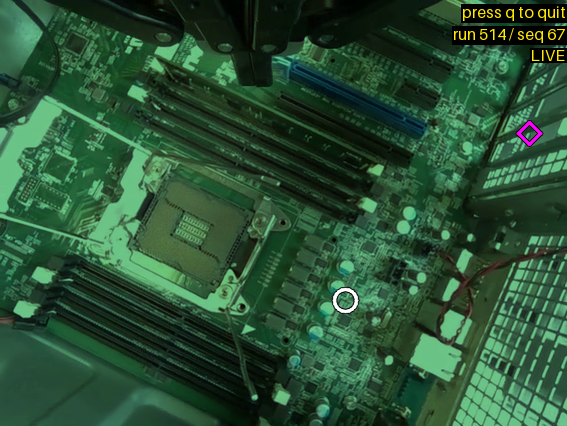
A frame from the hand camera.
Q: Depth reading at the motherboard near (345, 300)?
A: 21.0 cm.
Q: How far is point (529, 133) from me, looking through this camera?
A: 18.8 cm.
